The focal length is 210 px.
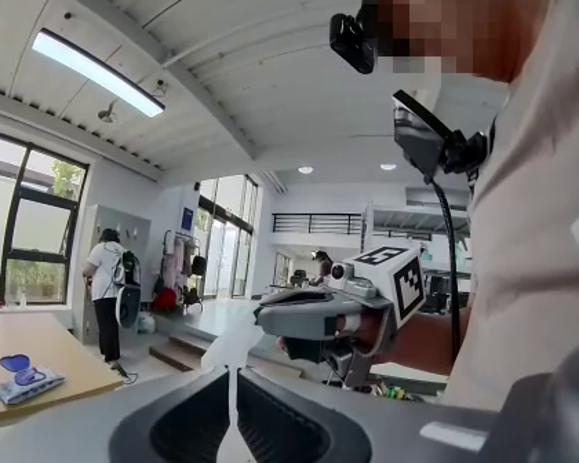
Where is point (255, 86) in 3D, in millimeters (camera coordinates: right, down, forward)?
(-257, -1453, 1902)

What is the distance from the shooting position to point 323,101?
2.118 meters

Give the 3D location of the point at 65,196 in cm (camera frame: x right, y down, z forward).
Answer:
(-330.2, -72.6, 203.4)

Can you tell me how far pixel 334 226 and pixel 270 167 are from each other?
3.700 meters

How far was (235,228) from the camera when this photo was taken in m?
5.726

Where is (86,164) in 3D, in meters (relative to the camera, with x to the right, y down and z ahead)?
(-3.147, -1.274, 2.333)

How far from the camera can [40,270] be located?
1.576 m

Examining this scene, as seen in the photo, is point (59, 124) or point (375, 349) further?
point (59, 124)

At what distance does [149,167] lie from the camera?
10.679 feet

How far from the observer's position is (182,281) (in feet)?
12.222

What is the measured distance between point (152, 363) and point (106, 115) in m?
2.877

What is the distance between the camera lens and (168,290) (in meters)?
3.320

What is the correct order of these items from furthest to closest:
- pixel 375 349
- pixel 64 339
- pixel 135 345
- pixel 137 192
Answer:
pixel 137 192 → pixel 135 345 → pixel 64 339 → pixel 375 349

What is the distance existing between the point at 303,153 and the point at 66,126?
3.309 meters

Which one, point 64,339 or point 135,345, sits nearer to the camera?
point 64,339

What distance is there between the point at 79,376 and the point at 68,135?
10.682ft

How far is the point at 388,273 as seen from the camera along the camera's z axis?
0.661 ft

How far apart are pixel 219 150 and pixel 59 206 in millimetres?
2662

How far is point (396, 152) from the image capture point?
99.60 inches

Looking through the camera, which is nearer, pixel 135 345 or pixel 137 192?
pixel 135 345

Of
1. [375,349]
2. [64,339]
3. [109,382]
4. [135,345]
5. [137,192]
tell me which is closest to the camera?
[375,349]

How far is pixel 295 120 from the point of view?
7.944 feet

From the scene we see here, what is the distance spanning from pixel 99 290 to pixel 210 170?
7.884 feet
